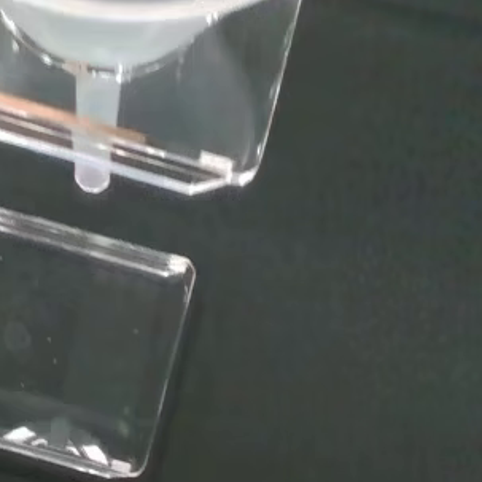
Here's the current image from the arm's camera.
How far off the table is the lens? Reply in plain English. The camera is at 34.8 cm.
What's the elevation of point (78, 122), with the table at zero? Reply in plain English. It's 18.1 cm up.
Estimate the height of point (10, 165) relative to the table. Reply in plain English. It's 0.0 cm up.
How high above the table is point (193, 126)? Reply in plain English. It's 18.3 cm up.
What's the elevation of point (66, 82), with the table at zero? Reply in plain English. It's 18.3 cm up.
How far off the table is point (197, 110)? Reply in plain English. It's 18.4 cm up.
